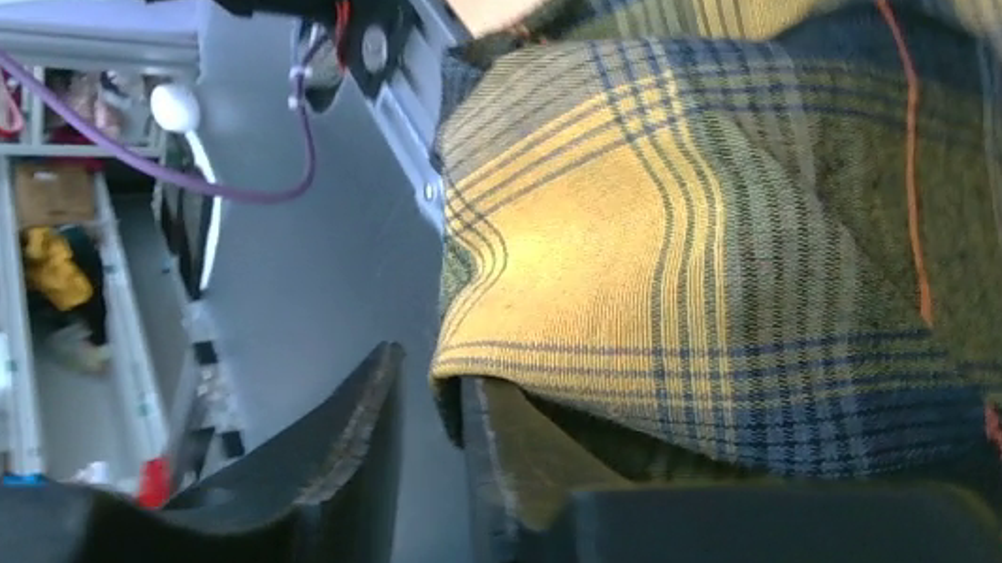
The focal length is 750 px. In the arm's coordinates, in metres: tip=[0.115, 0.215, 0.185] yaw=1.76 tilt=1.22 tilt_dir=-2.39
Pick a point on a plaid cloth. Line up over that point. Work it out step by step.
Plaid cloth: at (750, 174)
Where the gripper would land: (843, 322)
Gap right in the picture ≈ 0.041 m (measured parallel to the ground, though from here the point appears left of the landing spot)
Gap up in the picture ≈ 0.034 m
Picture right, in the arm's axes = (cos(yaw), sin(yaw)) = (cos(1.76), sin(1.76)) = (-0.188, 0.982)
Picture up, in the arm's axes = (-sin(yaw), cos(yaw)) = (-0.982, -0.188)
Move = gap right · picture right + gap up · picture up = 0.041 · (-0.188, 0.982) + 0.034 · (-0.982, -0.188) = (-0.041, 0.034) m
Target = tip + move = (0.115, 0.215) + (-0.041, 0.034) = (0.074, 0.249) m
Distance to move = √((-0.041)² + 0.034²) = 0.053 m
Lined up already (within 0.02 m)? 0.053 ≥ 0.02, so no
